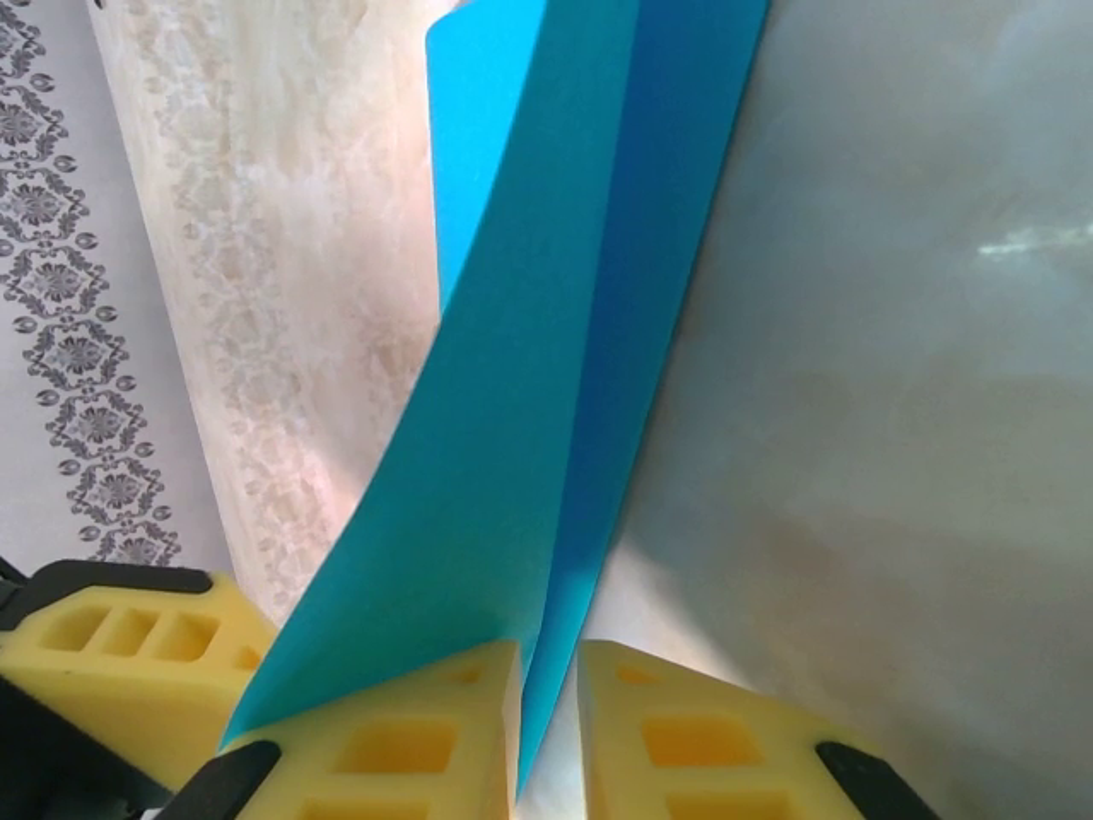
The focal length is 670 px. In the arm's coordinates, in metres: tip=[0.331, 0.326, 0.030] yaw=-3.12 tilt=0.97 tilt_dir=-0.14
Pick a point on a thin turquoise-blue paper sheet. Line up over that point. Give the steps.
Thin turquoise-blue paper sheet: at (578, 152)
Spot straight below the gripper: (657, 620)
Gap right in the image ≈ 0.010 m, after correcting for the viewing angle (in raw pixels, the point is left of the landing spot)
Gap up in the image ≈ 0.067 m
Image right, in the arm's axes = (cos(yaw), sin(yaw)) = (cos(-3.12), sin(-3.12)) = (-1.000, -0.022)
Image up, in the arm's axes = (-sin(yaw), cos(yaw)) = (0.022, -1.000)
Move = gap right × image right + gap up × image up = 0.010 × (-1.000, -0.022) + 0.067 × (0.022, -1.000) = (-0.009, -0.067) m
New position = tip + move = (0.331, 0.326) + (-0.009, -0.067) = (0.322, 0.259) m
Distance to move = √((-0.009)² + (-0.067)²) = 0.068 m
Already lined up (within 0.02 m)? 0.068 ≥ 0.02, so no
